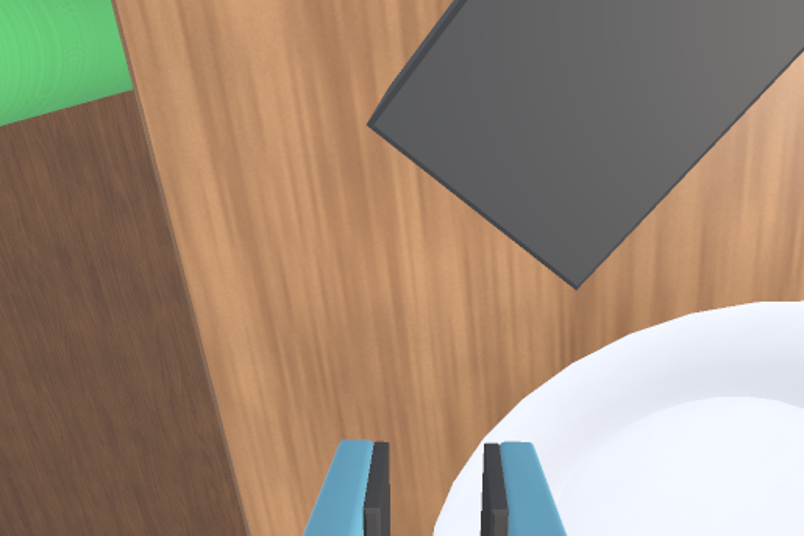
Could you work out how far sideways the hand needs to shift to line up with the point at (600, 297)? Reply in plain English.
0.043 metres right, more or less.
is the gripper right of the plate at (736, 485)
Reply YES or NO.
NO
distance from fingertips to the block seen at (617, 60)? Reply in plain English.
Approximately 0.073 metres.
